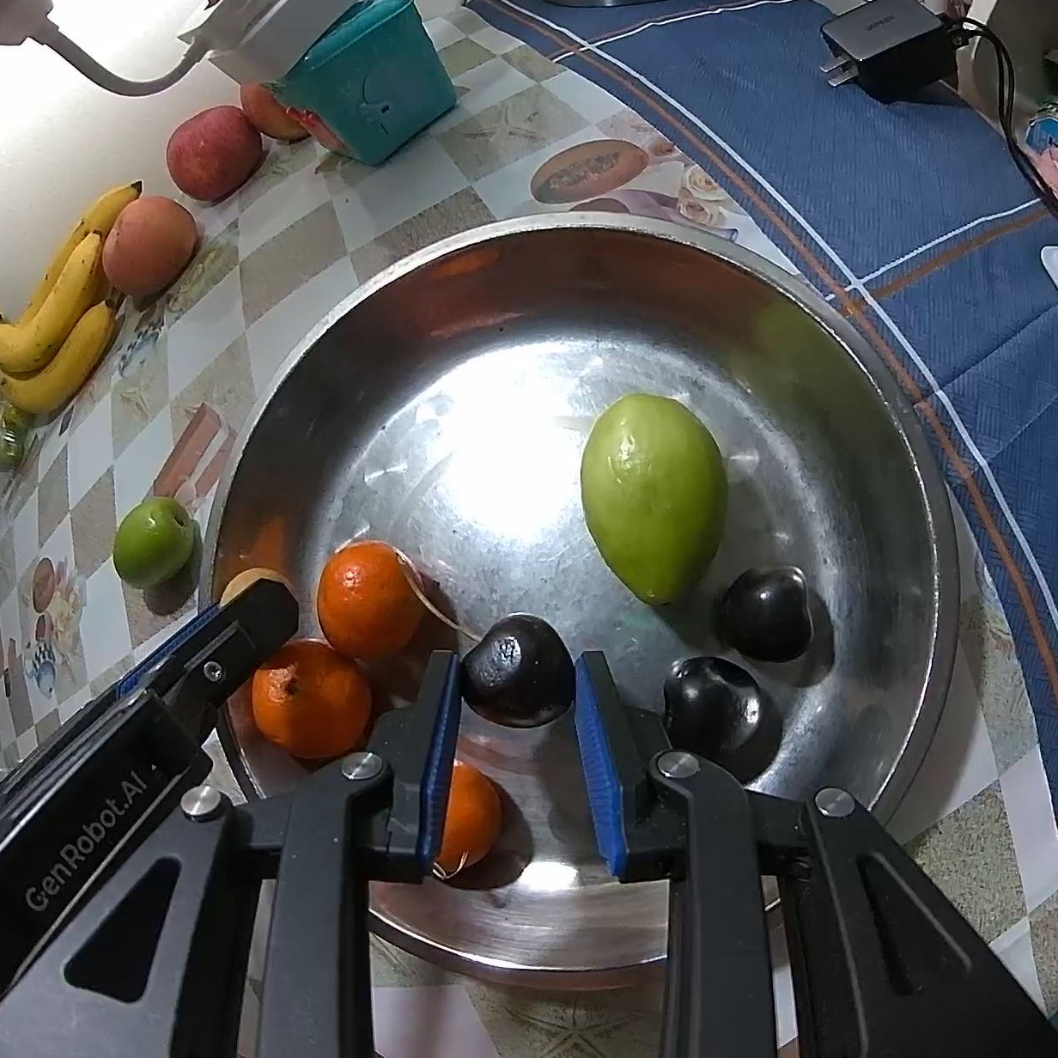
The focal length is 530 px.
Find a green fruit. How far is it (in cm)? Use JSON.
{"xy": [653, 486], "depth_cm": 12.1}
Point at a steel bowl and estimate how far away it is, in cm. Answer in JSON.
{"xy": [429, 420], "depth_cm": 18.5}
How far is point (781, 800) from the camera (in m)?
0.068
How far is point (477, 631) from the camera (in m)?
0.166
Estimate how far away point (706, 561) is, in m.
0.123
